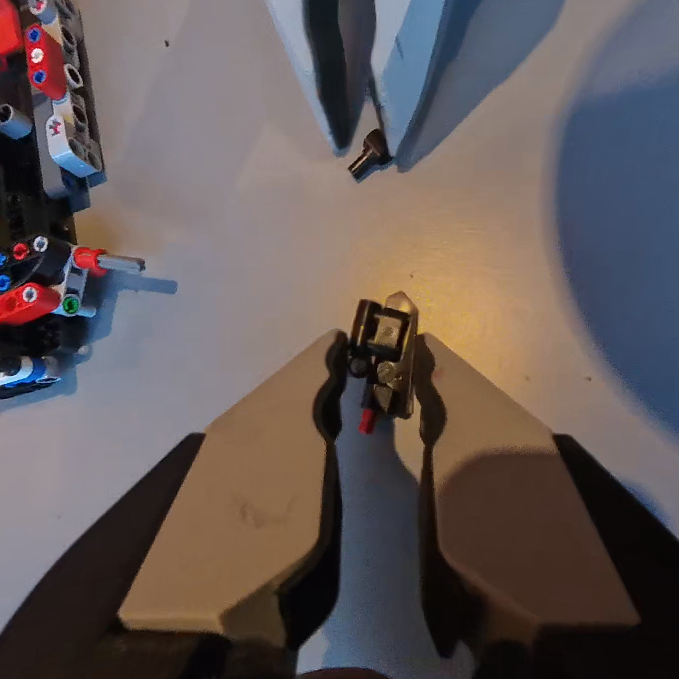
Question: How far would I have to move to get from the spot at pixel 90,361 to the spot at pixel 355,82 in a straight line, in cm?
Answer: 13.5 centimetres

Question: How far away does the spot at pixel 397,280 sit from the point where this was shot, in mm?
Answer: 160 millimetres

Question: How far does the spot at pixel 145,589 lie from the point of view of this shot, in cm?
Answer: 6.7 centimetres

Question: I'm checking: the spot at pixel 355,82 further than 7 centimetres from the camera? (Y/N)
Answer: Y

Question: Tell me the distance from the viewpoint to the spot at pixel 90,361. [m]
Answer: 0.190 metres

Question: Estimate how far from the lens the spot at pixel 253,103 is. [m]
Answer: 0.187 metres

